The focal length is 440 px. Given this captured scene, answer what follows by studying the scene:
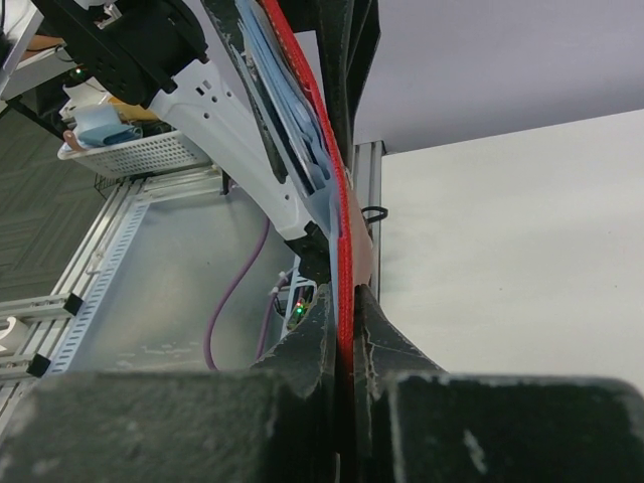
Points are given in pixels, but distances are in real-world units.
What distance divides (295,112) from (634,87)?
742 mm

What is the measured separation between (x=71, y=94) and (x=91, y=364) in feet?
2.875

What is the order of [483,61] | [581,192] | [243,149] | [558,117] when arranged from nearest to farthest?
1. [243,149]
2. [581,192]
3. [483,61]
4. [558,117]

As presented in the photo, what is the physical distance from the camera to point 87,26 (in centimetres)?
35.8

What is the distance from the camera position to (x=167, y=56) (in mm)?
394

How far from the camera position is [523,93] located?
674 mm

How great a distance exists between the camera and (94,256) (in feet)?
2.703

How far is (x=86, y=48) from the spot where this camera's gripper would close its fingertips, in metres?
0.355

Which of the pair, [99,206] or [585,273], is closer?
[585,273]

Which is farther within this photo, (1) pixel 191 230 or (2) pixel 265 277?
(1) pixel 191 230

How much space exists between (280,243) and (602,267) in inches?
17.43

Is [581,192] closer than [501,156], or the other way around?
[581,192]

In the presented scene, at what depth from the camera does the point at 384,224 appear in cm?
64.3

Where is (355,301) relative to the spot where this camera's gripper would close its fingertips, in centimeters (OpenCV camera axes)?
(0.1, 0.0, -2.7)

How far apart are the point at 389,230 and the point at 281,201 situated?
231 millimetres

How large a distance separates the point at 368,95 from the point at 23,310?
26.58 inches

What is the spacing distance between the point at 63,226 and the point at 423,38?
2.356 meters

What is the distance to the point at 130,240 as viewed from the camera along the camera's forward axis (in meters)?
0.819

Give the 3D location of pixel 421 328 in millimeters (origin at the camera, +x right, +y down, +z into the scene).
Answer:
(120, 105, 515)

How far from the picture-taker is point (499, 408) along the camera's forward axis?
0.104 feet

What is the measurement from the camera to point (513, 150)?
65.7 centimetres

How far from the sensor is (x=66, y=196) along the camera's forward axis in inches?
103.62

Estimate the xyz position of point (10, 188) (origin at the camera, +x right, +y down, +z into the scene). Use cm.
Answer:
(-201.9, -34.3, 295.1)

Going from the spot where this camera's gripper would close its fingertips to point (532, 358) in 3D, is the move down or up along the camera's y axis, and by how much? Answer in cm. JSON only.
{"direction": "down", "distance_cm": 10.8}

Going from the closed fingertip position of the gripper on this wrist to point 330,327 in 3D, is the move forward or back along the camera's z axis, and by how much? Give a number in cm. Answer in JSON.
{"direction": "back", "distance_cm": 4.6}

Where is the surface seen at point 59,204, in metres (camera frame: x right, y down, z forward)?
(-1.505, -0.212, 2.600)

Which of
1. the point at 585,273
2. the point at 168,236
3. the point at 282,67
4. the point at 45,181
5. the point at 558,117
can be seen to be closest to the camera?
the point at 282,67
